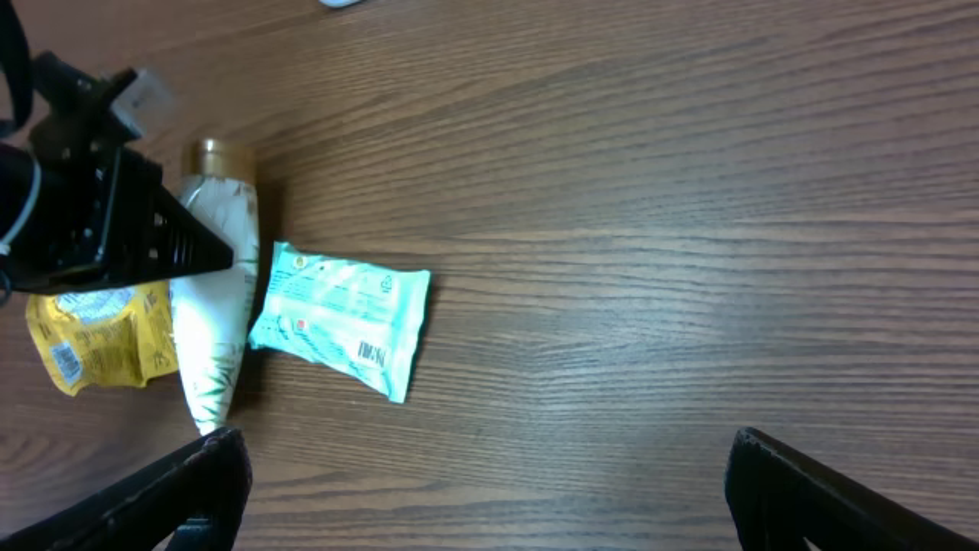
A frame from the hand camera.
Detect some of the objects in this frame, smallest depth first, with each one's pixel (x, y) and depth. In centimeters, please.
- light blue packet: [360, 320], 33.3 cm
- white object: [211, 312], 33.4 cm
- yellow packet: [115, 337], 40.1 cm

